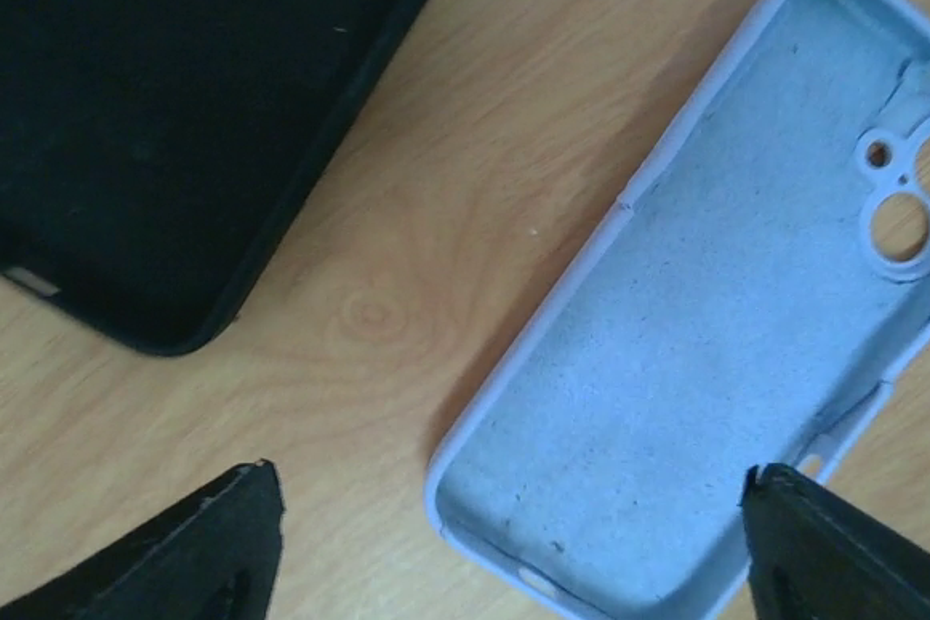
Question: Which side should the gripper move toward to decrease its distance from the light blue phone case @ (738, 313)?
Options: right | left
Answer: right

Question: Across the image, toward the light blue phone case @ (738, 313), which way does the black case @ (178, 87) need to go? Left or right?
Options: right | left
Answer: right

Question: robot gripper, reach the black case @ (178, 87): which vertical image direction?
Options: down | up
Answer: up

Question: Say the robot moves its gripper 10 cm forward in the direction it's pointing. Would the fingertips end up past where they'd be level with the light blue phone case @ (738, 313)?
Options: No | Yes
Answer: Yes

